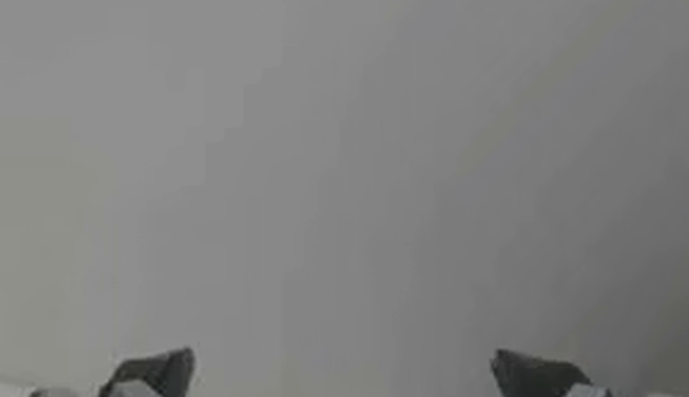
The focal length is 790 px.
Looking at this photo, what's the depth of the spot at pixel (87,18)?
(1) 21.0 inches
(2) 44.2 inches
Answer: (1)
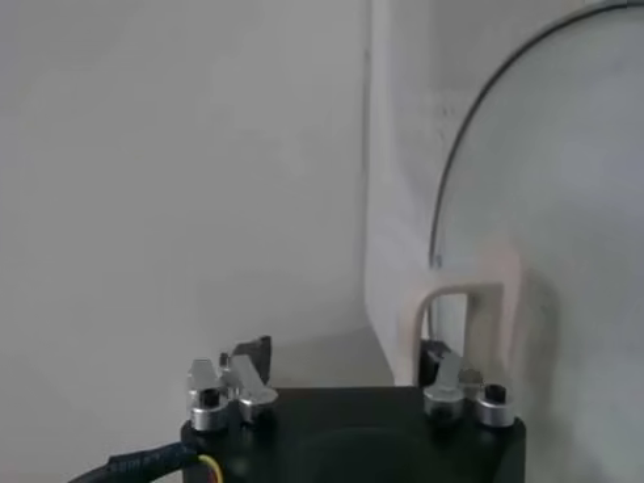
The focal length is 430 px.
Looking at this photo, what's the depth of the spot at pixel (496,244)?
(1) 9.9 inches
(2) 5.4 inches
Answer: (1)
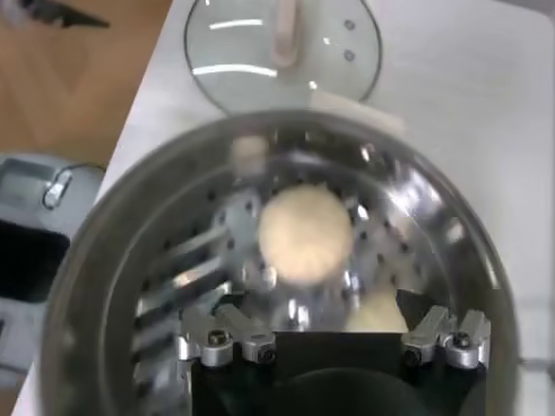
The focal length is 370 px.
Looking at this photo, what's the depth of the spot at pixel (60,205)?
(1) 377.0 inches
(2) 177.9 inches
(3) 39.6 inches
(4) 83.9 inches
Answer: (3)
